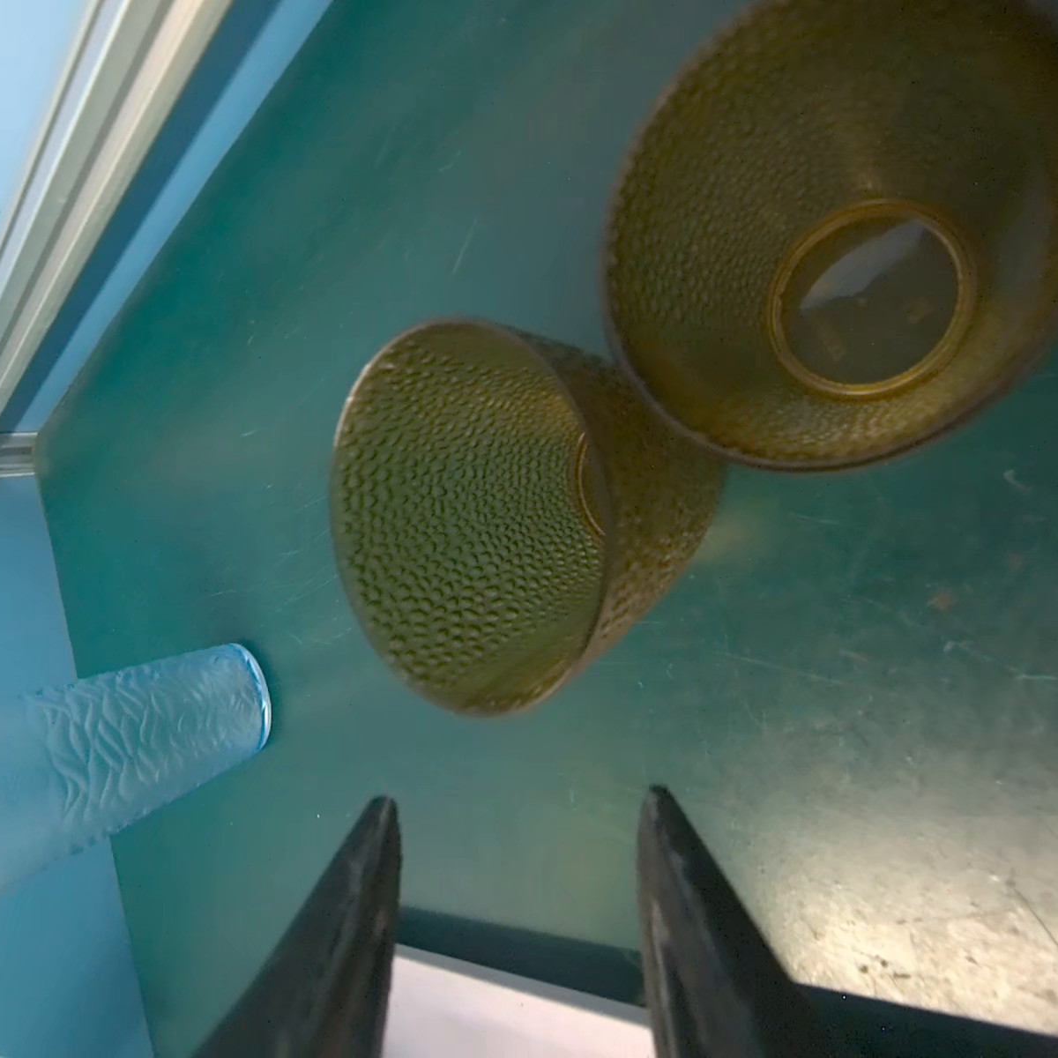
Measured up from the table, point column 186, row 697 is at 4.5 centimeters.
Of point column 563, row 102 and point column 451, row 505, point column 563, row 102 is lower.
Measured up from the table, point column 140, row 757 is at 7.2 centimeters.
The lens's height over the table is 18.6 centimeters.
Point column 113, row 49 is 8.5 centimeters above the table.
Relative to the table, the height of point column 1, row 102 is 9.2 centimeters.
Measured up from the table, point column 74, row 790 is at 10.1 centimeters.
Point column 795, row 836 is 0.0 centimeters above the table.
